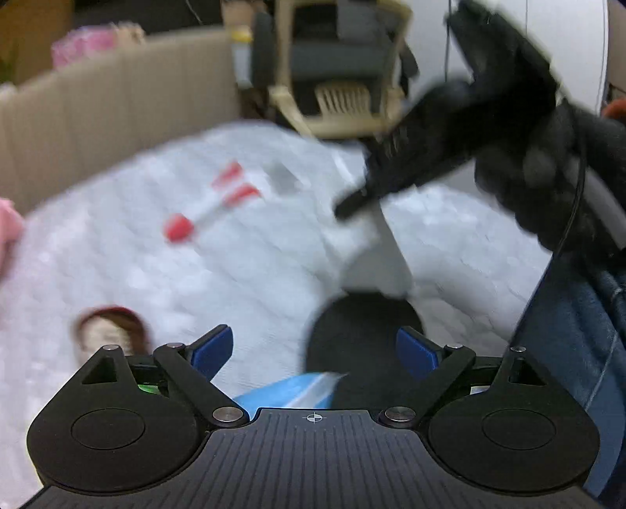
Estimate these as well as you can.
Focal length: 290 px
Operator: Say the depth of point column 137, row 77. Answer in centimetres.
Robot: 55.1 centimetres
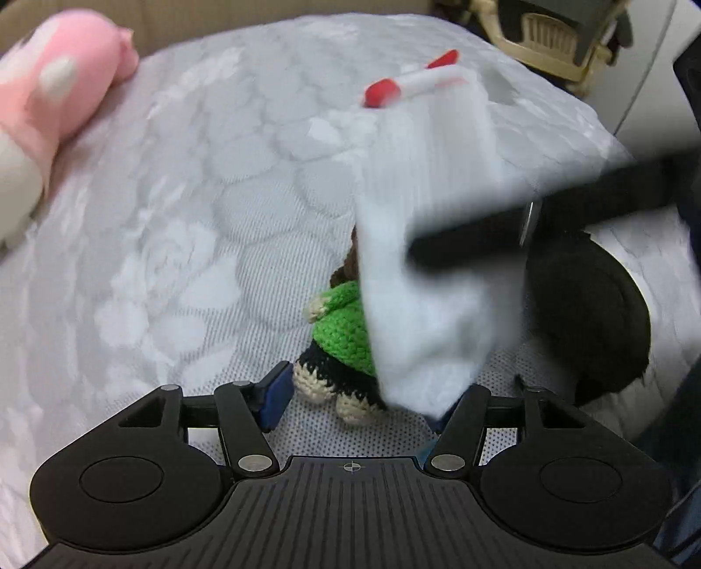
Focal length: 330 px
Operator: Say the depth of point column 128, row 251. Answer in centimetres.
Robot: 22.2 centimetres
